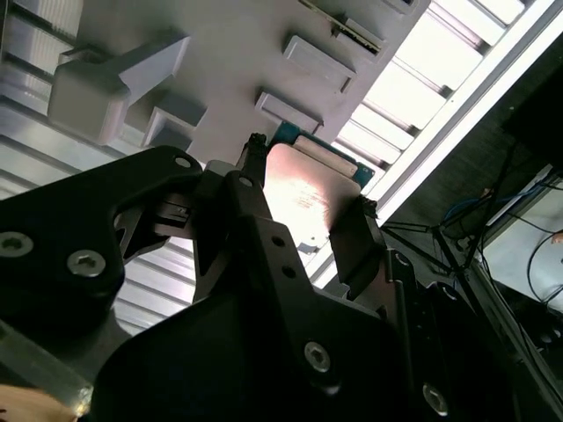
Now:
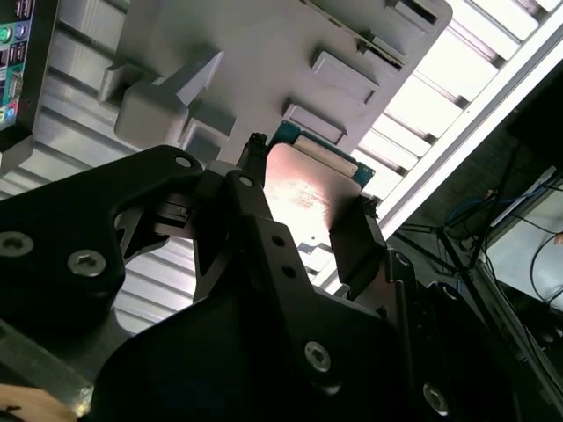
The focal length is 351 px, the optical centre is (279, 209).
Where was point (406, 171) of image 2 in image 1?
[389, 165]
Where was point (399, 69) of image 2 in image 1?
[376, 53]
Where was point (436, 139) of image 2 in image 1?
[419, 131]
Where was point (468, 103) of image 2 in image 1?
[452, 92]
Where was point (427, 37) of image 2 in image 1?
[405, 19]
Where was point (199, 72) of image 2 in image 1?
[154, 55]
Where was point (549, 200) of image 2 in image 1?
[546, 199]
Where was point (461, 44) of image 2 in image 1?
[443, 28]
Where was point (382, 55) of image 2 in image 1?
[356, 39]
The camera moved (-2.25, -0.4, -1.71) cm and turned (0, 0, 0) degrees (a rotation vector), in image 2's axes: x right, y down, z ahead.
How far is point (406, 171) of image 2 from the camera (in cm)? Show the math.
In image 1: (389, 165)
Lens distortion: small
Corrected for the turn = (389, 165) rotated by (0, 0, 0) degrees = (389, 165)
Disparity in x = 389 - 406 = -17 px
Pixels from centre = 389 - 279 = 110 px
Depth = (focal length * move right - pixels from centre * move ahead) / disparity = (351 * (-2.25) - 110 * (-1.71)) / (-17) = (-789.75 - (-188.1)) / (-17) = -601.65 / (-17) = 35.4 cm
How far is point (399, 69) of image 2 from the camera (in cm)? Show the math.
In image 1: (376, 53)
Lens distortion: small
Corrected for the turn = (376, 53) rotated by (0, 0, 0) degrees = (376, 53)
Disparity in x = 376 - 399 = -23 px
Pixels from centre = 376 - 279 = 97 px
Depth = (focal length * move right - pixels from centre * move ahead) / disparity = (351 * (-2.25) - 97 * (-1.71)) / (-23) = (-789.75 - (-165.87)) / (-23) = -623.88 / (-23) = 27.1 cm
